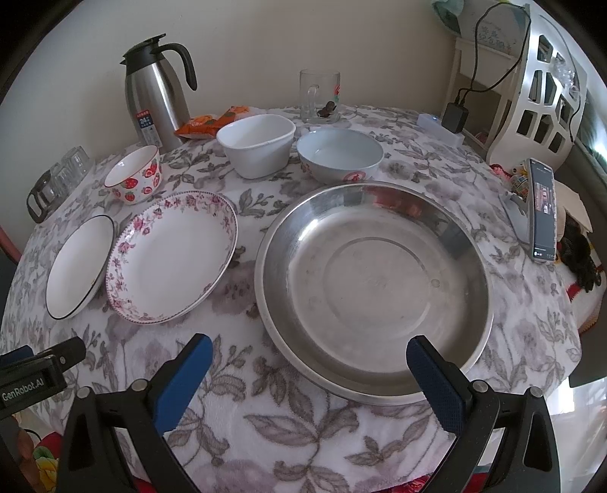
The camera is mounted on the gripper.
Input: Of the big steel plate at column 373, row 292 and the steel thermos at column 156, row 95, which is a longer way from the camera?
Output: steel thermos
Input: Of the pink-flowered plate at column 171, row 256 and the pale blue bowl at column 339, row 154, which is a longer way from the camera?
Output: pale blue bowl
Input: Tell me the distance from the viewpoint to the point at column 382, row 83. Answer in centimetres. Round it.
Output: 46
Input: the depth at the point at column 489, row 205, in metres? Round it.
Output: 0.29
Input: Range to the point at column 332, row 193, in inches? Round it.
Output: 10
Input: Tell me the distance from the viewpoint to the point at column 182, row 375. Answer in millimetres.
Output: 74
